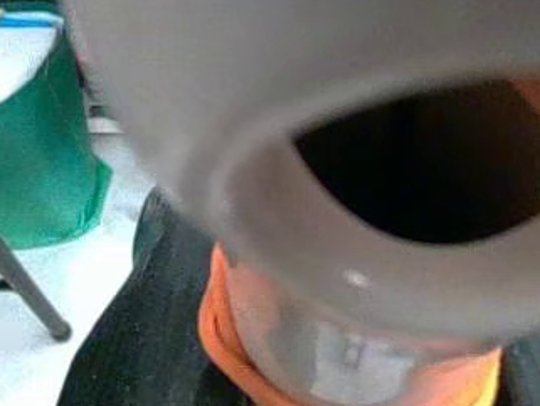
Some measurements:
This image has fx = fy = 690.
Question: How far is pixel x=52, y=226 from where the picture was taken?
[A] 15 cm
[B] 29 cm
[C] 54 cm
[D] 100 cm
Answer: D

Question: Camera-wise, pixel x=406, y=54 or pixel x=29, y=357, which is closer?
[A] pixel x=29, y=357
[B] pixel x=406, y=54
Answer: B

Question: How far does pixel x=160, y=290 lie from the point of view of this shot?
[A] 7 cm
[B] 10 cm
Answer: A

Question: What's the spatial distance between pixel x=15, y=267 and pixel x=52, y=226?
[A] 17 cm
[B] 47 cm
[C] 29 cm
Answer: C

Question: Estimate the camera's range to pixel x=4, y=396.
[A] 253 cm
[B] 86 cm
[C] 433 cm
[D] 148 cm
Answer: B

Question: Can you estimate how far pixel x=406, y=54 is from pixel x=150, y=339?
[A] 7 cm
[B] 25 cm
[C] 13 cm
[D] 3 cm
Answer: D

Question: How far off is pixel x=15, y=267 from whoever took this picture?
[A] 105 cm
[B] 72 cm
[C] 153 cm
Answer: B

